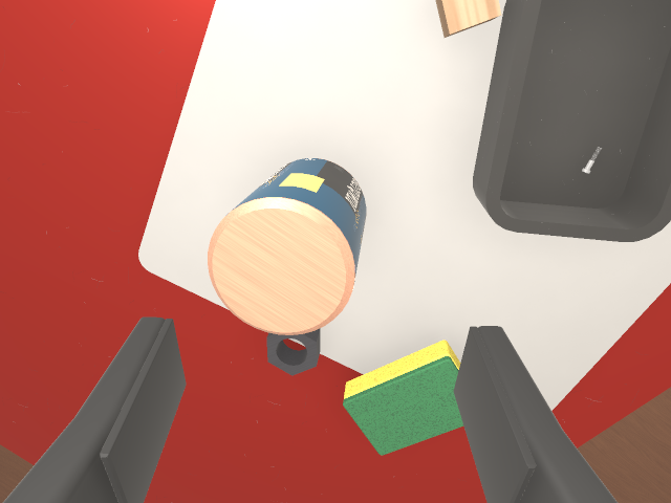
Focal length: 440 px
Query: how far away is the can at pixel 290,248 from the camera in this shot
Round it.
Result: 20 cm.
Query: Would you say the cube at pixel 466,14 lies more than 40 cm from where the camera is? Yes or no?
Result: No.
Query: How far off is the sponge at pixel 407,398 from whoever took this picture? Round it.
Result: 33 cm.
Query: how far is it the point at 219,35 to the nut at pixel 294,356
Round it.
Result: 24 cm.
